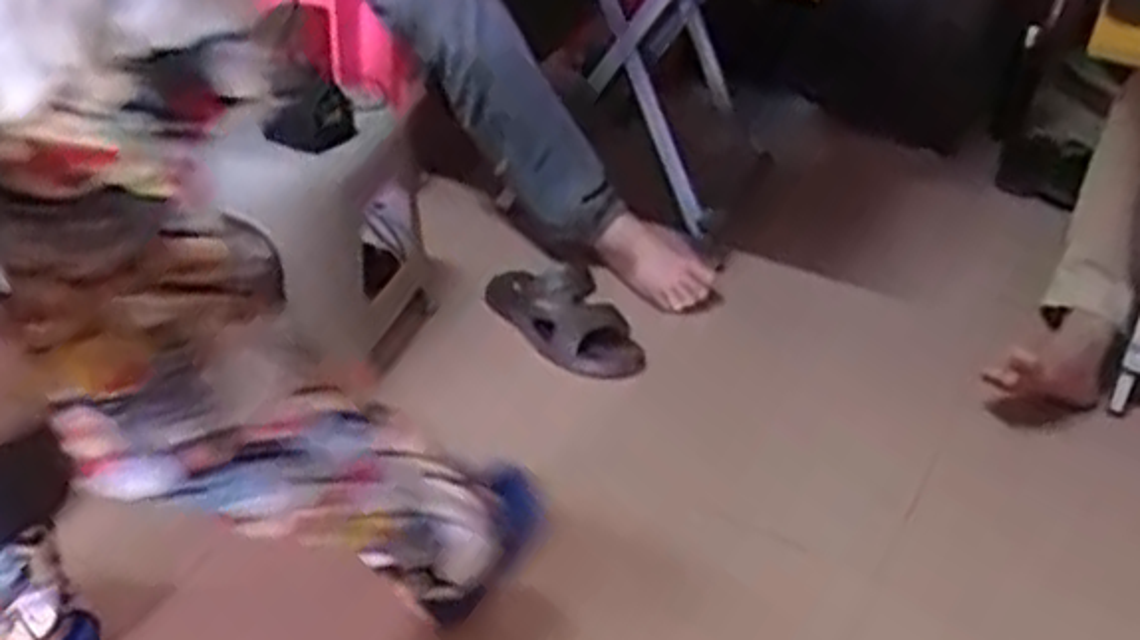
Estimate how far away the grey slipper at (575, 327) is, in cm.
157.4
